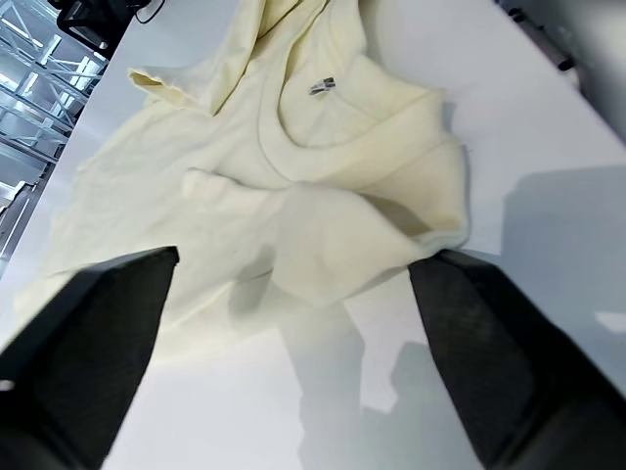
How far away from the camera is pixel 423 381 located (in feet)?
0.304

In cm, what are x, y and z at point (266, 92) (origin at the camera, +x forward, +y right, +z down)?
(18.9, -2.8, -9.8)

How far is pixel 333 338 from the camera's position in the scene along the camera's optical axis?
0.380 ft

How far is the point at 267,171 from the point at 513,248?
0.117m

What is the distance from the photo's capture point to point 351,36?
0.155 m

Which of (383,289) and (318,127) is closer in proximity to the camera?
(383,289)

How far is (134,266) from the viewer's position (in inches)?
3.08

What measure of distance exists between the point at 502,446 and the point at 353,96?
0.446ft

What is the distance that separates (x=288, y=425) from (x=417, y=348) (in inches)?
2.33

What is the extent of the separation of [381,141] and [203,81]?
0.196m

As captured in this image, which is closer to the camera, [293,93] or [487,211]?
[487,211]

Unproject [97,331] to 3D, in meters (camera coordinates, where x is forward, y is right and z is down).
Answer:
(0.062, -0.045, 0.018)

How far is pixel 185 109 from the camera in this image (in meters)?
0.263

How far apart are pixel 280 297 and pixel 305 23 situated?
19.7 centimetres

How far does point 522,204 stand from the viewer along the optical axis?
0.090 m

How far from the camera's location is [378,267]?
8.7 centimetres

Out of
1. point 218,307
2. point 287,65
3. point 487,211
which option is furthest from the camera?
point 287,65

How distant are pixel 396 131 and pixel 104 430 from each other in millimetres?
119

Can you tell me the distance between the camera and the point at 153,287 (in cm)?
8.7

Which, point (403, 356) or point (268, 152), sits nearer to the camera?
point (403, 356)

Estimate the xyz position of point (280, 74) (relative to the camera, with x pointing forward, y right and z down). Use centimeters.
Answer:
(19.0, -1.9, -11.0)

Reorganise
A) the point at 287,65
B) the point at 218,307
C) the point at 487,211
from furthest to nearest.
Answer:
1. the point at 287,65
2. the point at 218,307
3. the point at 487,211

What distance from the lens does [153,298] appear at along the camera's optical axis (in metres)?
0.087
